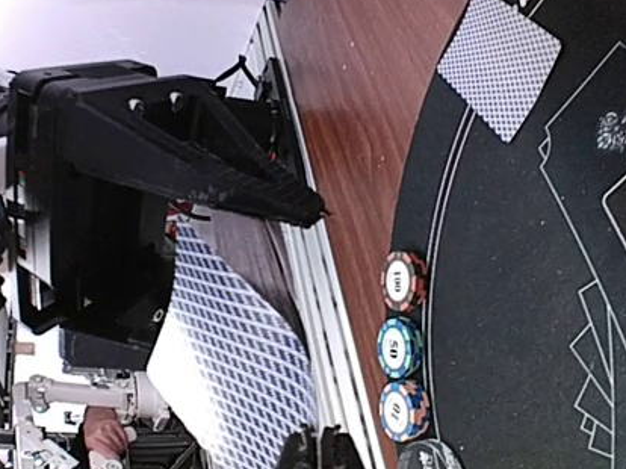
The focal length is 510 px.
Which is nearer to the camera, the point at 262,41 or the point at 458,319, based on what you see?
the point at 458,319

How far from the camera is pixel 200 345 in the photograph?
13.0 centimetres

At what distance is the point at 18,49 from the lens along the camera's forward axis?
64.3 cm

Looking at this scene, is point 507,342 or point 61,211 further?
point 507,342

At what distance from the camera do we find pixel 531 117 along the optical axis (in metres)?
0.243

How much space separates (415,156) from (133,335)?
22.8cm

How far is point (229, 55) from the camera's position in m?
0.738

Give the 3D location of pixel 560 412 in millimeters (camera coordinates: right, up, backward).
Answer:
(117, -88, -218)

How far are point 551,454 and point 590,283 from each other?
8.7cm

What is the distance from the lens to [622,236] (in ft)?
0.633

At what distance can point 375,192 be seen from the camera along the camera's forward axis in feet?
1.276

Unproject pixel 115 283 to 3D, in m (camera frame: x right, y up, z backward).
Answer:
(-0.079, -0.021, -0.195)

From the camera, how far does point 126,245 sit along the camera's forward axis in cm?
19.5

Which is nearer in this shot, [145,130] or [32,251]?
[145,130]

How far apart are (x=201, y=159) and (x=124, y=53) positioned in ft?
2.157

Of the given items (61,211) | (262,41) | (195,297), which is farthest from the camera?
(262,41)

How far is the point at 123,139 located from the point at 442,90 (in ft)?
0.764

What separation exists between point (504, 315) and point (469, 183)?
79 mm

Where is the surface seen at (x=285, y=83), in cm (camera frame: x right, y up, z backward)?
(-3.3, 17.4, -57.7)

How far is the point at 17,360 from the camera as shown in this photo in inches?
116.47

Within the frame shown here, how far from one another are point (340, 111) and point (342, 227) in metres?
0.105

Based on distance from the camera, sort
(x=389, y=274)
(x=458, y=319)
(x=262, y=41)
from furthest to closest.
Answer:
(x=262, y=41) > (x=389, y=274) > (x=458, y=319)

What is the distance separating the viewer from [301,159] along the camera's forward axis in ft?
1.720
